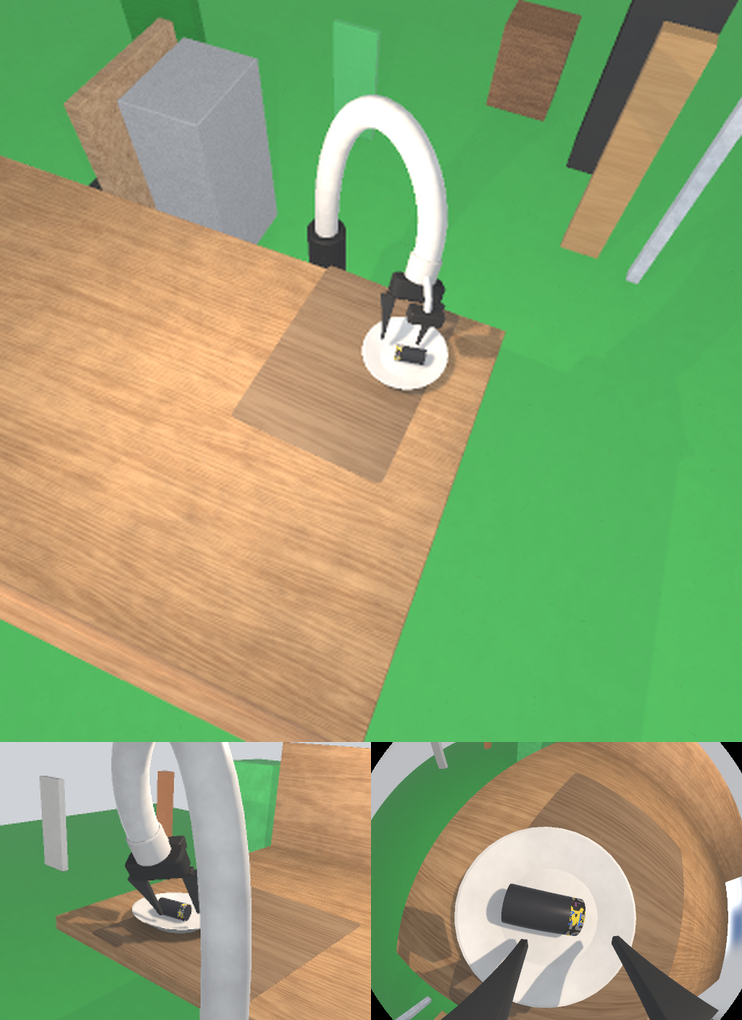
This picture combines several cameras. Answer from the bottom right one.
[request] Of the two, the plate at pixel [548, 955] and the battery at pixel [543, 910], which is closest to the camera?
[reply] The battery
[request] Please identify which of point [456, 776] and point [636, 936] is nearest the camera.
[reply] Point [636, 936]
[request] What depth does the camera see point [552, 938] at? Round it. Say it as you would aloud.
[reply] Twelve centimetres
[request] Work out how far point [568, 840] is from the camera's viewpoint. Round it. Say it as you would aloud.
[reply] Thirteen centimetres
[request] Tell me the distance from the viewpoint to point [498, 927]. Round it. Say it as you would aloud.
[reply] Eleven centimetres
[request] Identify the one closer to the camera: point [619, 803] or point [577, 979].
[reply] Point [577, 979]
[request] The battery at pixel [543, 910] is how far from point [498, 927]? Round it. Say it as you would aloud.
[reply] Five centimetres
